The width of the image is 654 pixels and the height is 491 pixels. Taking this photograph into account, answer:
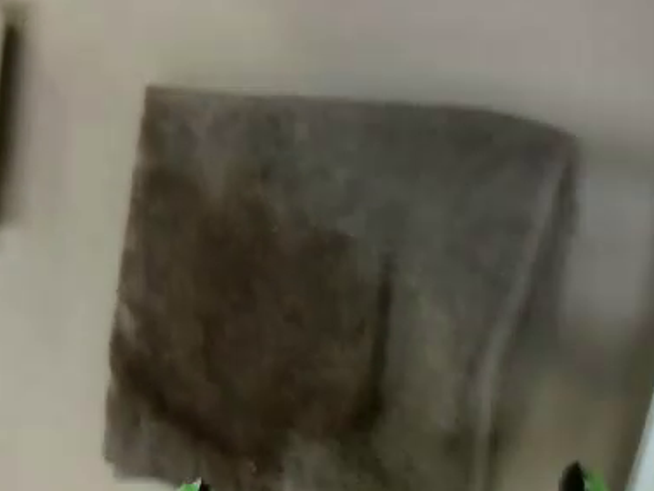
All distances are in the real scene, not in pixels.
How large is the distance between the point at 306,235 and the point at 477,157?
0.210 feet

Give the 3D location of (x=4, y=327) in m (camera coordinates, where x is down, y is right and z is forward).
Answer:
(0.038, -0.157, 0.280)

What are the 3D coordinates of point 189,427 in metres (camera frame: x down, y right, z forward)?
(0.070, -0.052, 0.231)

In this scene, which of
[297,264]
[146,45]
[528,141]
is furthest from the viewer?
[146,45]

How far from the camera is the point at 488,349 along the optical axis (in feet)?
0.640

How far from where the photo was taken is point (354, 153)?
20.7cm

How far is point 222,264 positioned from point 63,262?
88 mm

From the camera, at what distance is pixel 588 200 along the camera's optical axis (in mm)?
197

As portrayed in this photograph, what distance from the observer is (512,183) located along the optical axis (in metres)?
0.187

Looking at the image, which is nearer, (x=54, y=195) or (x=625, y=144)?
(x=625, y=144)

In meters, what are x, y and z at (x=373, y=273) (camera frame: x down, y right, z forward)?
(0.009, 0.016, 0.209)

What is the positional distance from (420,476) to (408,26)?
154 mm

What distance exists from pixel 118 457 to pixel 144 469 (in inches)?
0.52

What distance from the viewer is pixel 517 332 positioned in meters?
0.196

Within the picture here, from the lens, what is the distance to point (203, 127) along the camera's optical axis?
0.224m

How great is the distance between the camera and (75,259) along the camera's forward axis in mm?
263

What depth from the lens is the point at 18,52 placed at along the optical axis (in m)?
0.269

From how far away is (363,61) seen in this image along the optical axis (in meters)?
0.219

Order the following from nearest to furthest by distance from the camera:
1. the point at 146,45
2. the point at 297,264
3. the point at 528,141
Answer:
the point at 528,141, the point at 297,264, the point at 146,45

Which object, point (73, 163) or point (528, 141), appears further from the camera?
point (73, 163)

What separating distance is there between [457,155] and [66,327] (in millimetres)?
184

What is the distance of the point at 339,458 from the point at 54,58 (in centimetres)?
21.2

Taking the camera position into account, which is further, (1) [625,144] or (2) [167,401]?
(2) [167,401]
